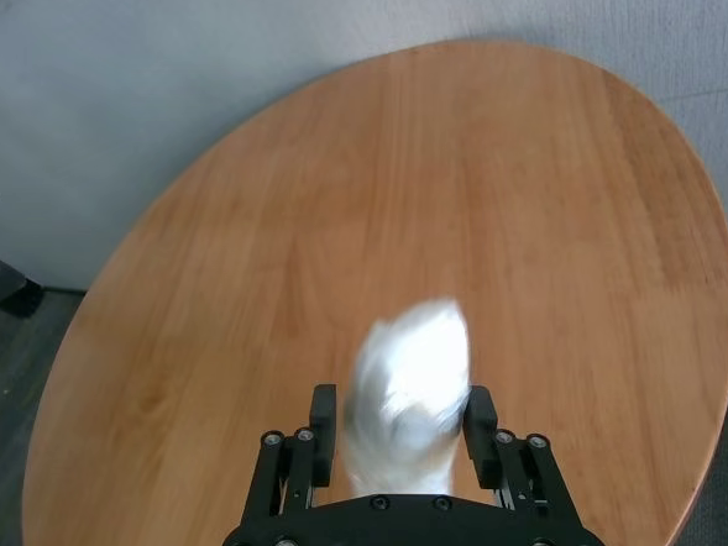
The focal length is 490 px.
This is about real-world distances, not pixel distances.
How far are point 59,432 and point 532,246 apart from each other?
43.6 centimetres

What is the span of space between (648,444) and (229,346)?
0.987 feet

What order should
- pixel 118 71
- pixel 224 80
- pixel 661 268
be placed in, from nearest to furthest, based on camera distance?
pixel 661 268 < pixel 224 80 < pixel 118 71

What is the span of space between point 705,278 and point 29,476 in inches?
21.09

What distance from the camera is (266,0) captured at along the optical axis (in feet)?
1.77

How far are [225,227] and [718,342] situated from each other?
420 millimetres

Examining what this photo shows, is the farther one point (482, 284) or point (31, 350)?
point (31, 350)

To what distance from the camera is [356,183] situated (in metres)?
0.44

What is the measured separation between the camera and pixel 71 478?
401mm

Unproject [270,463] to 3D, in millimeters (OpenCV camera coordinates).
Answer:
(-25, 51, 130)

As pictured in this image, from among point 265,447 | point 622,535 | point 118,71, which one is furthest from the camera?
point 118,71

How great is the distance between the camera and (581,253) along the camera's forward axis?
0.984ft

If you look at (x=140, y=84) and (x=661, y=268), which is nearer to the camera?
(x=661, y=268)

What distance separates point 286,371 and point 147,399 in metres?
0.14

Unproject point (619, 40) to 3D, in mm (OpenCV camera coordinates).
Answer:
(238, -216, 447)

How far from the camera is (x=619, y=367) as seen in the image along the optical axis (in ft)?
0.83

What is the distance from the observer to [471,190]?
37.2cm

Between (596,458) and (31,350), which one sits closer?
(596,458)

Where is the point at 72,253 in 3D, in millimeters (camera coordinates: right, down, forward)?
(-987, -65, 1646)

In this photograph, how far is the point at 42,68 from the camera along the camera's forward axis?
2.556ft

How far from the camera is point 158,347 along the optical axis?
1.451ft

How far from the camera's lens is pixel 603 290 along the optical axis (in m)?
0.28

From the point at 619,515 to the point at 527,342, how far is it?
9.9cm
